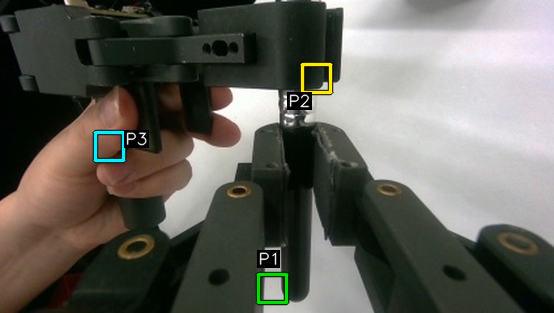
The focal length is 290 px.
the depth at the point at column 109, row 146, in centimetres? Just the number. 13.1
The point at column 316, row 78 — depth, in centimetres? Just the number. 7.7
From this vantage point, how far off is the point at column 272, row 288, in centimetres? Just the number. 17.9
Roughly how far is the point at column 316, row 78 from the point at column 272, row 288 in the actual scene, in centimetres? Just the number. 14.7
